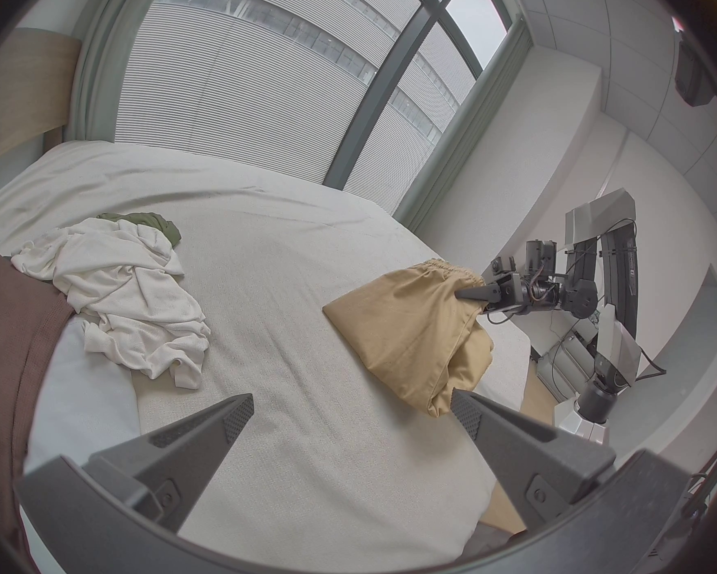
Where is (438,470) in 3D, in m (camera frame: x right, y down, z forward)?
(0.111, 0.246, 0.216)

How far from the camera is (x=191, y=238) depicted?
12.58 inches

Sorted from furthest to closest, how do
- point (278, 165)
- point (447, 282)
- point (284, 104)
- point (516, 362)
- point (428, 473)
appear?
point (278, 165) > point (284, 104) > point (516, 362) > point (447, 282) > point (428, 473)

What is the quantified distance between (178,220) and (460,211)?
2064 mm

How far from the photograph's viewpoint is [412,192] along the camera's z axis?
1.713 meters

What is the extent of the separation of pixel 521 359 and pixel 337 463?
801mm

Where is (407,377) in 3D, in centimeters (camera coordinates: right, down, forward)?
(6.6, 11.9, 26.2)

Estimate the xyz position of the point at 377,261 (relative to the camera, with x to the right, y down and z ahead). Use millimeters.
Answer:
(60, -81, 653)

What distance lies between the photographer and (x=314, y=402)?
0.230 metres

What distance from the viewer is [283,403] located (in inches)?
8.23

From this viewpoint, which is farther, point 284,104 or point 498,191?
point 498,191

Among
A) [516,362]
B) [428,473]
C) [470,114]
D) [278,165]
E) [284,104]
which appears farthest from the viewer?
[470,114]

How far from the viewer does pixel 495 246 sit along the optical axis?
65.43 inches

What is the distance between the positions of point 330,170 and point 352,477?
159.4 centimetres

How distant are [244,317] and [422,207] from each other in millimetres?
1908

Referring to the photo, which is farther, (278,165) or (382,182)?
(382,182)

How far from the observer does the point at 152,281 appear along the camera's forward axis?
184 mm

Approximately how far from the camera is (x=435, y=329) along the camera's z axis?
0.275 metres

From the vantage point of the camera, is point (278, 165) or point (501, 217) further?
point (501, 217)

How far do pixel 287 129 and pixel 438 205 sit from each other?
1498 mm

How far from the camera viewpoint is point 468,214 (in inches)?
69.60

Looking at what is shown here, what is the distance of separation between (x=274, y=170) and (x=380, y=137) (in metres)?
0.776

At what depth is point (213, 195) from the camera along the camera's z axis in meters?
0.470
